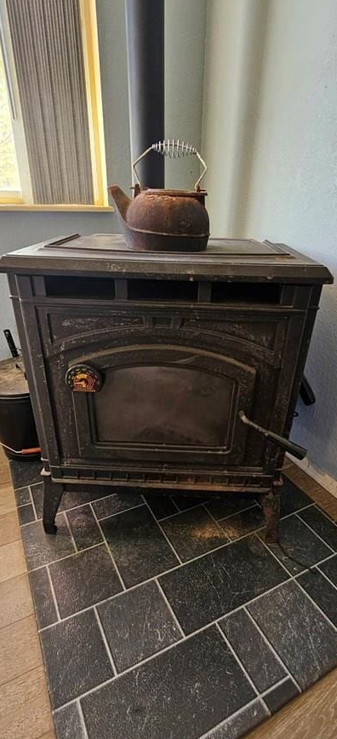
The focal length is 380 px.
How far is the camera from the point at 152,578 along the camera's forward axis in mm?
1066

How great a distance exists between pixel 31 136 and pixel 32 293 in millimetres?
1013

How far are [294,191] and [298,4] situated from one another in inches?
21.2

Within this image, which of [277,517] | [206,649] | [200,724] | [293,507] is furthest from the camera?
[293,507]

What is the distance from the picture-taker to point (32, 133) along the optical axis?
1534 millimetres

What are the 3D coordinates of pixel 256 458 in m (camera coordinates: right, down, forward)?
(0.25, 0.25, 1.05)

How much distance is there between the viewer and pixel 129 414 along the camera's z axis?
3.33 feet

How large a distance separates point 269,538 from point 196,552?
243 mm

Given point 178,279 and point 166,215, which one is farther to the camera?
point 166,215

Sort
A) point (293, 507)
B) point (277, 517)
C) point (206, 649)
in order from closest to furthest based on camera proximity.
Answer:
point (206, 649) → point (277, 517) → point (293, 507)

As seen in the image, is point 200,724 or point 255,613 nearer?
point 200,724

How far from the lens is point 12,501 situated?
1358 mm

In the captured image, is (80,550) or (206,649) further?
(80,550)

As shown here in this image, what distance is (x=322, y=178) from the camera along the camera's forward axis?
4.16 feet

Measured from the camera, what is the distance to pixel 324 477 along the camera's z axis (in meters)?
1.44

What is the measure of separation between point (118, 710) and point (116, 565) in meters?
0.36

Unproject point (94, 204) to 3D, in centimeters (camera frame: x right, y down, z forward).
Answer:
(-33, -73, 172)

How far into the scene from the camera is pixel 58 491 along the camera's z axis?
3.71ft

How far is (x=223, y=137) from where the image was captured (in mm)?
1652

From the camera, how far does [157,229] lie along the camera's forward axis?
99 cm

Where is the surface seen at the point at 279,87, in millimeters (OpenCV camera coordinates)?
(392, -986, 1380)

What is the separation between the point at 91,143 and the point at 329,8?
0.93m

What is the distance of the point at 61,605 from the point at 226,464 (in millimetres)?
594
